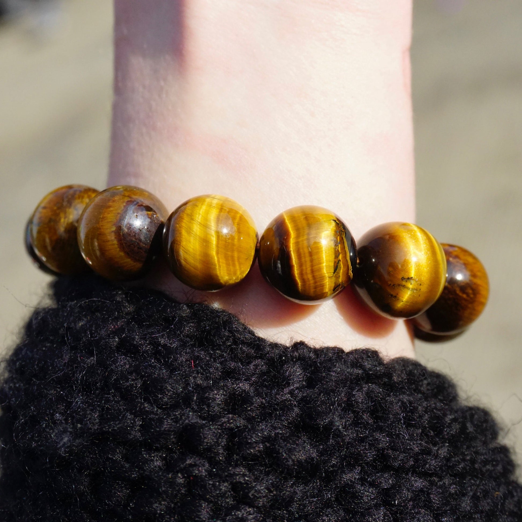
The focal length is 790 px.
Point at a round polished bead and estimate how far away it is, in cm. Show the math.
Pixel: (307, 253)
Edge pixels: (268, 225), (348, 284)
Size in the image = √((348 − 268)² + (284 − 225)²) = 99 px
Real size ≈ 1.7 cm
Distance = focal length × real size ÷ size in the image = 790 × 1.7 ÷ 99 = 13.6 cm
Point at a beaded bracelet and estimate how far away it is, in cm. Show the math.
Pixel: (279, 253)
Edge pixels: (31, 219), (485, 288)
Size in the image = √((485 − 31)² + (288 − 219)²) = 459 px
Real size ≈ 8.1 cm
Distance = focal length × real size ÷ size in the image = 790 × 8.1 ÷ 459 = 13.9 cm
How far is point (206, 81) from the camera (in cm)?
14.9
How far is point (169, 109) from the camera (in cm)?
15.0
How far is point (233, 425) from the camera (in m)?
0.125
